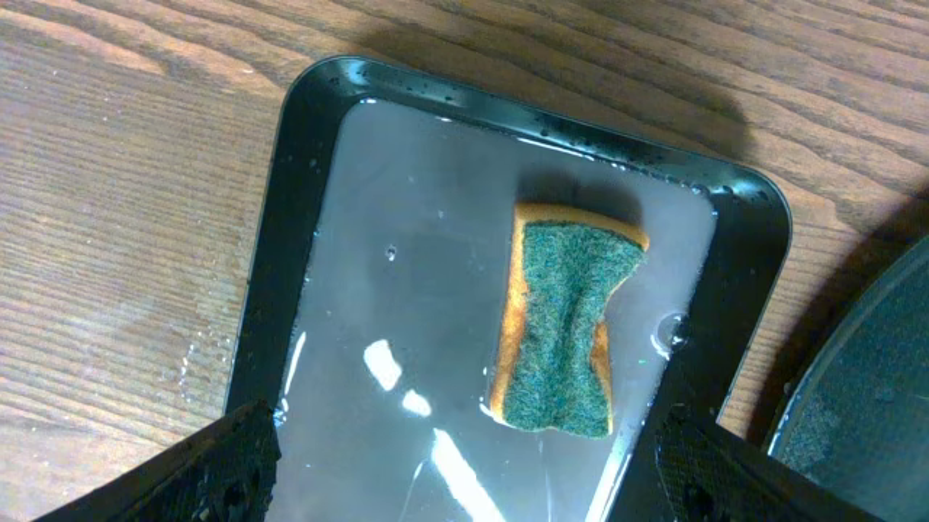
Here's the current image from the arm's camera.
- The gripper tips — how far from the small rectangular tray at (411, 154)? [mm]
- Distance from the claw tips to the small rectangular tray is estimated at 139 millimeters.
